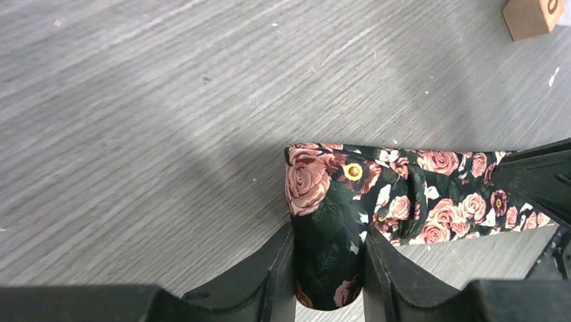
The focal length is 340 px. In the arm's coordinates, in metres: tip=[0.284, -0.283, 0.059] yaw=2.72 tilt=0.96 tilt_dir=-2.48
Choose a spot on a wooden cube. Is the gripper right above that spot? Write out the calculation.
Wooden cube: at (531, 12)
Going straight down, the gripper lands at: (283, 217)
Gap right in the image ≈ 0.197 m
Gap up in the image ≈ 0.147 m
Image right, in the arm's axes = (cos(yaw), sin(yaw)) = (cos(2.72), sin(2.72)) = (-0.912, 0.409)
Image up, in the arm's axes = (-sin(yaw), cos(yaw)) = (-0.409, -0.912)
Move = gap right × image right + gap up × image up = 0.197 × (-0.912, 0.409) + 0.147 × (-0.409, -0.912) = (-0.240, -0.053) m
Goal = tip + move = (0.284, -0.283) + (-0.240, -0.053) = (0.044, -0.336) m
Distance to move = √((-0.240)² + (-0.053)²) = 0.246 m
Lined up (within 0.02 m)? 0.246 ≥ 0.02, so no
